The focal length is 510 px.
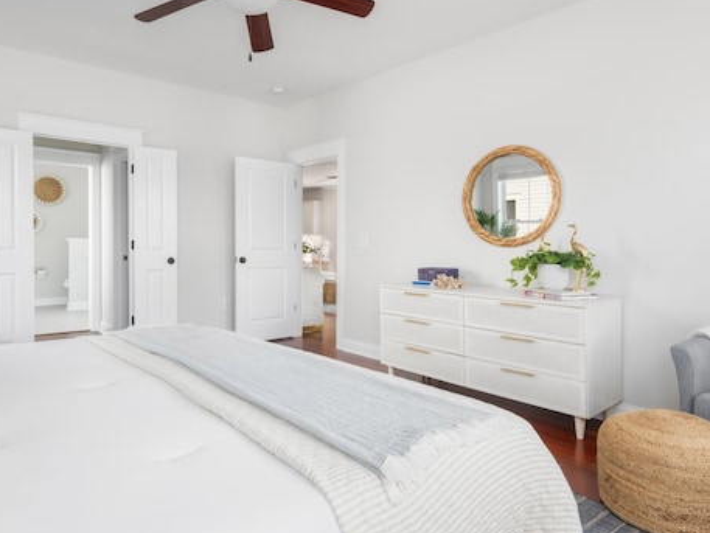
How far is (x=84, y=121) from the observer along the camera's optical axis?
438 cm

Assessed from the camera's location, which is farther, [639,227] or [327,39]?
[327,39]

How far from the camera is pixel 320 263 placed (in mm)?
10271

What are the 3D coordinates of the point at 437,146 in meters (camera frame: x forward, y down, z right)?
(4.33, -0.98, 0.67)

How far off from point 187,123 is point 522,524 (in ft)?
15.9

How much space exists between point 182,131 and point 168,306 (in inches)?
69.4

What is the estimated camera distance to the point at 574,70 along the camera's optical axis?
3.53 meters

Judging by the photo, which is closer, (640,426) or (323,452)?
(323,452)

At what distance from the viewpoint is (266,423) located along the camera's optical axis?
121cm

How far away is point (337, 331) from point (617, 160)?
9.55ft

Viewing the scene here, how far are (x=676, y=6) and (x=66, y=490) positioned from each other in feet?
12.2

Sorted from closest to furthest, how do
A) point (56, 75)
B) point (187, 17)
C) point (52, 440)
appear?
point (52, 440) → point (187, 17) → point (56, 75)

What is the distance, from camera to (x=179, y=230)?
5.04 meters

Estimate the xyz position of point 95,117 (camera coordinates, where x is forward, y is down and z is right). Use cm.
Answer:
(447, -134, -234)

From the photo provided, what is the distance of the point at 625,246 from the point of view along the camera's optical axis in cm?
327

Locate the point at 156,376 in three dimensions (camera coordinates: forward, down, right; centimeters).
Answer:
(168, 38, -68)

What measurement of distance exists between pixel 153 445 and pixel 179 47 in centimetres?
377

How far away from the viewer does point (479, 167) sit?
3999mm

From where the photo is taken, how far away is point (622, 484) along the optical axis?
205 cm

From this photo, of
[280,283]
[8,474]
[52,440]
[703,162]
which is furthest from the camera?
[280,283]

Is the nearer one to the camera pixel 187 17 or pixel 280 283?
pixel 187 17

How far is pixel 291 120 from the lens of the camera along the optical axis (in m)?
5.75

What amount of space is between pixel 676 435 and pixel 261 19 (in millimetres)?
2699
